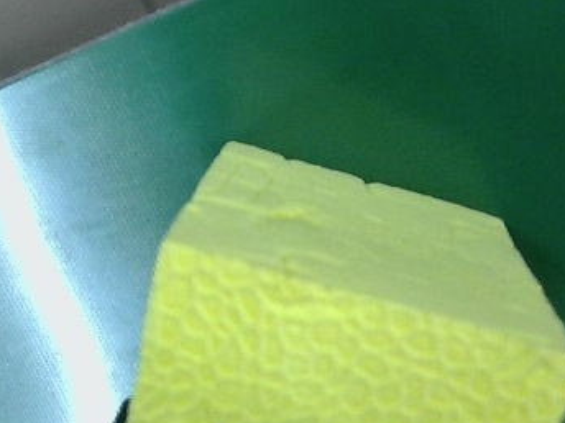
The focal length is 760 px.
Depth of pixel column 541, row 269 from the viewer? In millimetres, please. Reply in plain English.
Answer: The photo places pixel column 541, row 269 at a depth of 160 millimetres.
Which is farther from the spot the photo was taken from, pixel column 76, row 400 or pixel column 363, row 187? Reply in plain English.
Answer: Ranking pixel column 76, row 400 and pixel column 363, row 187 by depth, the farther comes out as pixel column 76, row 400.
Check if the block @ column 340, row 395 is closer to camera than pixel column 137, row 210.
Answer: yes
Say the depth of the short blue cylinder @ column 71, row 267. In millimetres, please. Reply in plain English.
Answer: I don't see the short blue cylinder anywhere in the frame.
